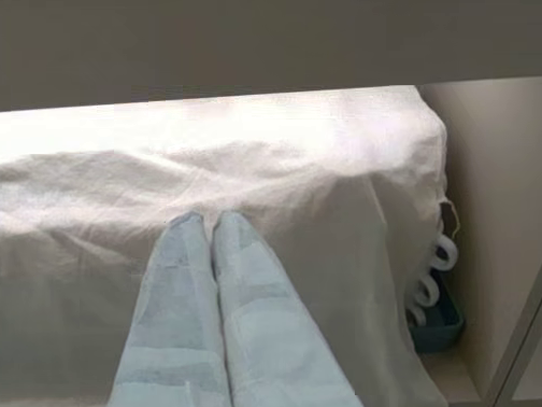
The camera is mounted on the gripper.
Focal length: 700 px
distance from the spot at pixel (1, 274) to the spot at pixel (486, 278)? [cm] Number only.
51.5
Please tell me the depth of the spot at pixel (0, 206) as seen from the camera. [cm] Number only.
73.2
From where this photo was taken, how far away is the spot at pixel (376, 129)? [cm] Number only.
81.9
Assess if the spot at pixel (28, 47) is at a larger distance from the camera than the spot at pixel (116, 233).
no
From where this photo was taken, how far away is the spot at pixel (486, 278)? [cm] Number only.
78.3
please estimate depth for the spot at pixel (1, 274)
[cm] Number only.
71.7
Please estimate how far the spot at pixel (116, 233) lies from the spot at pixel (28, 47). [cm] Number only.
30.1
